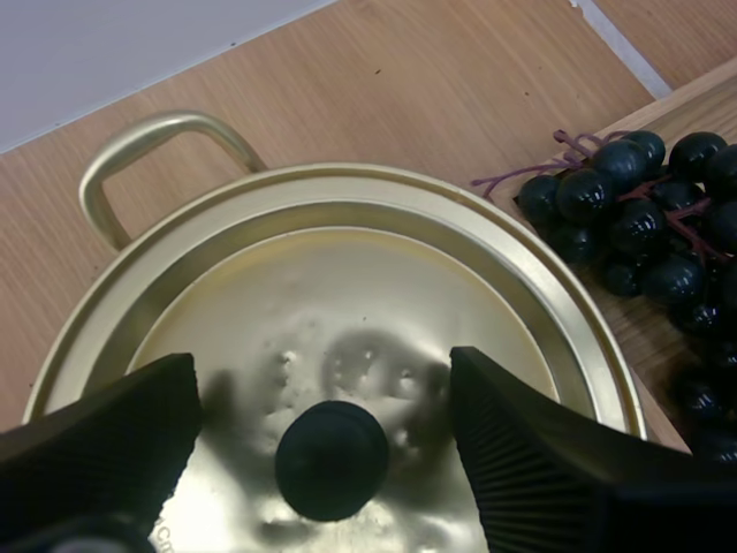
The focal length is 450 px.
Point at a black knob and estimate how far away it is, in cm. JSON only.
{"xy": [332, 460], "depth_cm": 9.6}
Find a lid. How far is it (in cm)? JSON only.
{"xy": [347, 289], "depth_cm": 13.7}
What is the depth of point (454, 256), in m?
0.144
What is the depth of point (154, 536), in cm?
11.9
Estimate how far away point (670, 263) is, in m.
0.164
